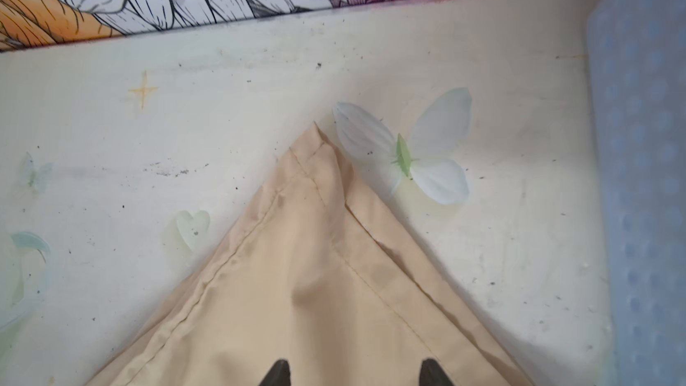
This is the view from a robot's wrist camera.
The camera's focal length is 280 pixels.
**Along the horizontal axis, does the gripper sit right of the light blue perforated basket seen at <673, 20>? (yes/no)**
no

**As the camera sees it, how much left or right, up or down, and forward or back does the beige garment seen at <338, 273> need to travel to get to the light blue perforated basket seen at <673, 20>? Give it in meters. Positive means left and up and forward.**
(-0.156, 0.124, -0.086)

